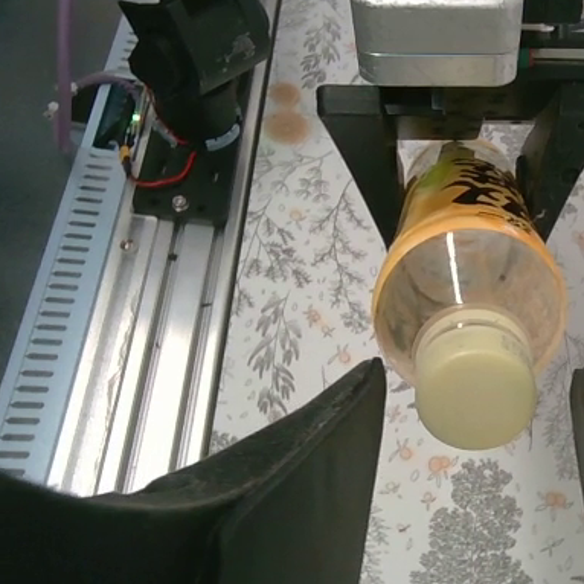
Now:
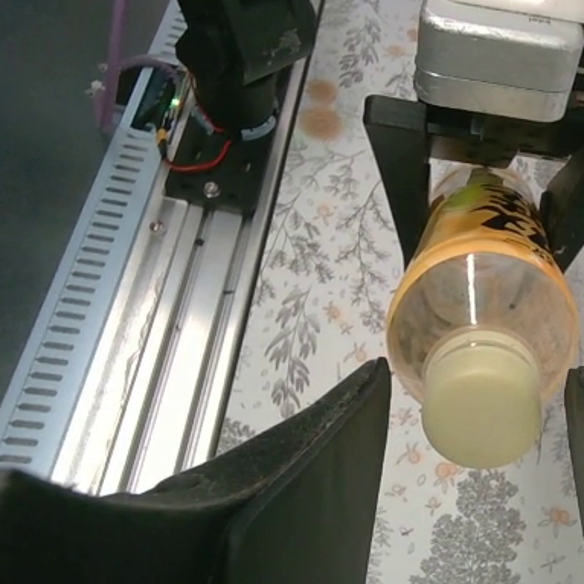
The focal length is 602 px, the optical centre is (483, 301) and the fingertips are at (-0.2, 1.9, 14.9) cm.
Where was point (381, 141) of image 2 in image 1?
[341, 131]
